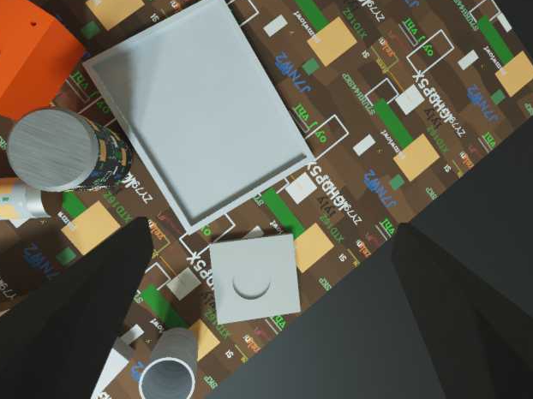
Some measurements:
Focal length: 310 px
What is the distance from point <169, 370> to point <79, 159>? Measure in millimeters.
271 mm
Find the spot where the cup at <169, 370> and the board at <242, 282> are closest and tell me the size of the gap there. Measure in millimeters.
32 mm
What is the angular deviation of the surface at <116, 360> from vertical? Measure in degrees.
90°
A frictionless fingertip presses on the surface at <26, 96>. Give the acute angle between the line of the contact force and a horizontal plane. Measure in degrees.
0°
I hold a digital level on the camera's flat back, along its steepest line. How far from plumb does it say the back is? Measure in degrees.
82°
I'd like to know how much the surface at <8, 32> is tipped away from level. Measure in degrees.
0°
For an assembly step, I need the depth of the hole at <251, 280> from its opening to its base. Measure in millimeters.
4 mm
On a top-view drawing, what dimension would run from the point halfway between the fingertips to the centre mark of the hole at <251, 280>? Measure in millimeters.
101 mm
